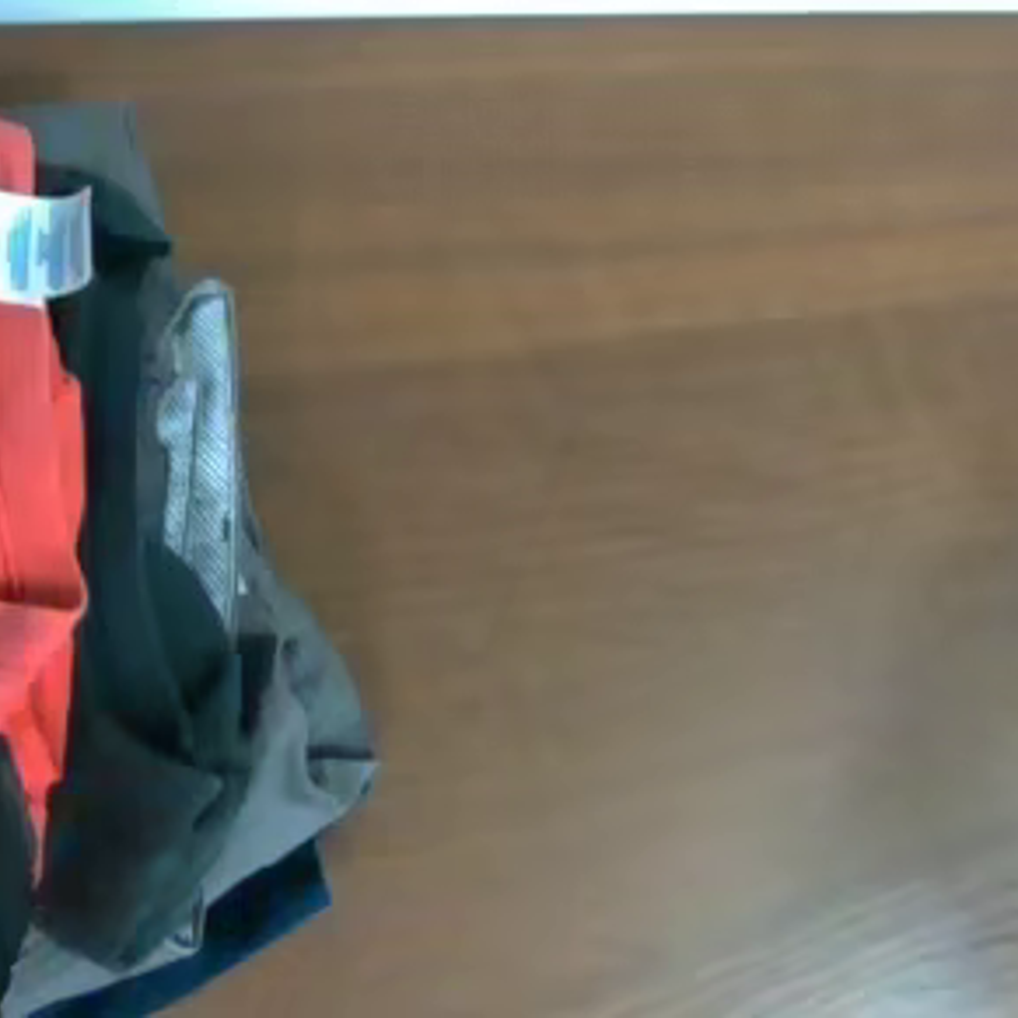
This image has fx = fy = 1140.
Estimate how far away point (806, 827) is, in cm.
43.4
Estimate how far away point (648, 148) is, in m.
0.493
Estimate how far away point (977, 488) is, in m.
0.496
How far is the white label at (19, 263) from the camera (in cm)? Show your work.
Real size ~ 2.9 cm
Edges: (18, 302), (21, 197)
Apparent size = sqrt((21 - 18)**2 + (302 - 197)**2) = 105 px
Distance from the camera = focal length * real size / apparent size = 1140 * 2.9 / 105 = 31.5 cm
